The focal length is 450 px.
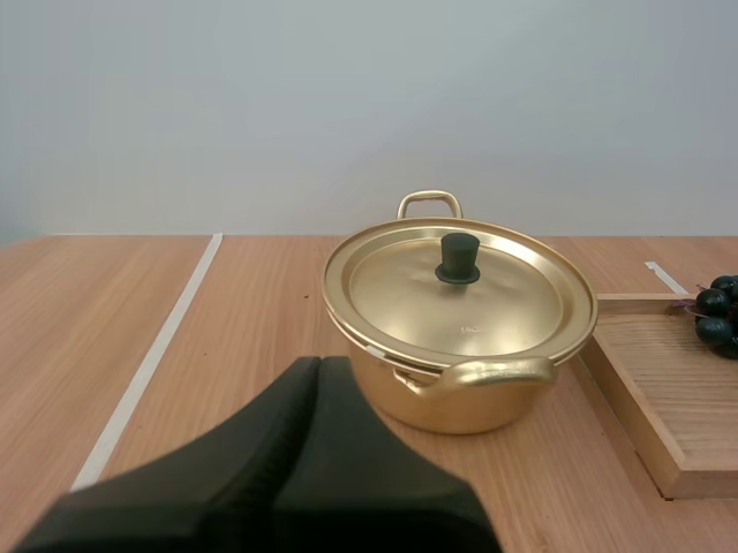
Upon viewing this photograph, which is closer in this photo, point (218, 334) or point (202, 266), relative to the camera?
point (218, 334)

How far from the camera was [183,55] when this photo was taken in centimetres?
39.0

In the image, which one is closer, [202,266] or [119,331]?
[119,331]

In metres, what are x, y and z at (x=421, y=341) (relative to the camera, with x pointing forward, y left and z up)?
(0.241, -0.024, -0.036)

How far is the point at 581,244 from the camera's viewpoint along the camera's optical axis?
485 mm

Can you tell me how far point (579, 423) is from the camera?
0.924ft

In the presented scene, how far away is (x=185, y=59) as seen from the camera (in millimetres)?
391

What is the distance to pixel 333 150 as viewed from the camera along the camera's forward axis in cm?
44.2

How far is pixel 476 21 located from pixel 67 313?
1.391ft

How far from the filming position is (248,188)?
0.460 m

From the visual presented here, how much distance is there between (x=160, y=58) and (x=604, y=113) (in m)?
0.413

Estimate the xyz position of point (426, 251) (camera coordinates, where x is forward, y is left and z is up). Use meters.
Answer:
(0.321, -0.035, 0.017)

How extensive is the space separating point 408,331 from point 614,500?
142 millimetres

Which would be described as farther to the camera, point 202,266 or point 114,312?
point 202,266

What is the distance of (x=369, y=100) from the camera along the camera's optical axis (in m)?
0.417

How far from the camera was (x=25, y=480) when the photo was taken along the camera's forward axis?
23.9 cm

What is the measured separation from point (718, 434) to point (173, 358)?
35.7cm

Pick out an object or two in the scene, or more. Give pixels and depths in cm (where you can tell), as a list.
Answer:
- lid (391, 288): 28.0 cm
- pot (460, 398)
- black knob (459, 257): 27.0 cm
